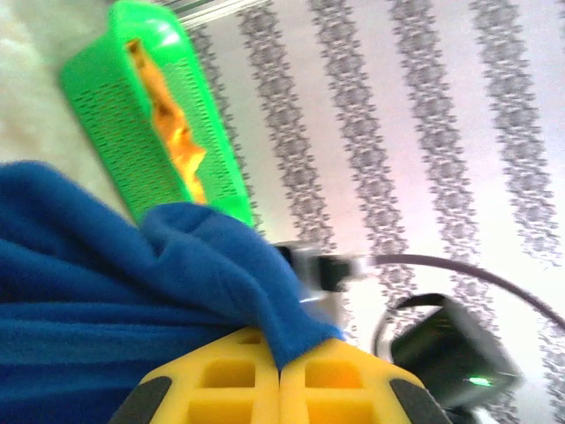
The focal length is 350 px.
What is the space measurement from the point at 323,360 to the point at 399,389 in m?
0.016

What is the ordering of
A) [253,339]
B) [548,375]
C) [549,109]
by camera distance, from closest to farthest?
[253,339], [549,109], [548,375]

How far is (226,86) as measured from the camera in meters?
0.674

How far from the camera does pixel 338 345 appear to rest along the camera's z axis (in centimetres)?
7.6

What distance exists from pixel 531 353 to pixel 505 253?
21.3 cm

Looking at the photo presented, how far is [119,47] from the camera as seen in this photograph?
1.039 feet

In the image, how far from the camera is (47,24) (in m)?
0.372

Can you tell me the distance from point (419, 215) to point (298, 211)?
0.232m

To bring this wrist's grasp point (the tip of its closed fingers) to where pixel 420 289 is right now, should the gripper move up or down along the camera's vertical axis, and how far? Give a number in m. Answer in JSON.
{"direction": "down", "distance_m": 0.113}

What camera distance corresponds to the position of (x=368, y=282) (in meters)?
0.695

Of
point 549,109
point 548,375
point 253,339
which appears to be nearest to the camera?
point 253,339

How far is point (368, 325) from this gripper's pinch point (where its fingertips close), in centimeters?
67.0

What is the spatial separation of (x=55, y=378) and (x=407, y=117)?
26.28 inches

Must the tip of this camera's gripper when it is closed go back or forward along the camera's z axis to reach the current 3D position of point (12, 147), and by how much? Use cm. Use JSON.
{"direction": "forward", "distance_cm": 19.7}

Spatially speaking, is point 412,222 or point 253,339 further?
point 412,222

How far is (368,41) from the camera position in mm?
630

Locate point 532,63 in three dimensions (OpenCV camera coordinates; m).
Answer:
(0.447, -0.265, 0.600)

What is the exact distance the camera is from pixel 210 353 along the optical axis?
0.073 metres

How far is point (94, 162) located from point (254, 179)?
34.1 cm

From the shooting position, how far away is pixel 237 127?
26.91 inches

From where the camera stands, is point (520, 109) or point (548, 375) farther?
point (548, 375)

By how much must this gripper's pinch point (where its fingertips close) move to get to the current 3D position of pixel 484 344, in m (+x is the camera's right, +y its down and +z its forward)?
(0.137, 0.052, 0.135)

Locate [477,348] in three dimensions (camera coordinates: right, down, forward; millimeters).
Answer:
(124, 82, 212)

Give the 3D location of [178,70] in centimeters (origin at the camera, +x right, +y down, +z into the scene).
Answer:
(-15.4, -22.8, 54.5)

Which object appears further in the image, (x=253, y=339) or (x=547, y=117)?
(x=547, y=117)

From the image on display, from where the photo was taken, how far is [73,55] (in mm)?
404

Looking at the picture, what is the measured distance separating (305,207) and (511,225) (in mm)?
388
